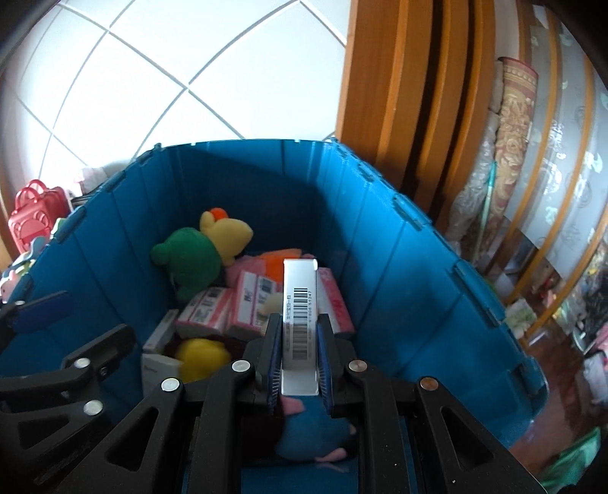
the depth at the spot at (480, 228)?
Answer:
30.2 inches
Estimate the distance from the camera to the spot at (125, 187).
Answer:
10.5 inches
I'm wondering how far the spot at (460, 138) is from the spot at (125, 187).
Answer:
34.6 inches
Who's farther from the camera here, the spot at (204, 273) or the spot at (429, 255)?
Answer:
the spot at (204, 273)
camera-to-spot at (460, 138) minus camera-to-spot at (381, 387)?
Answer:
19.3 inches
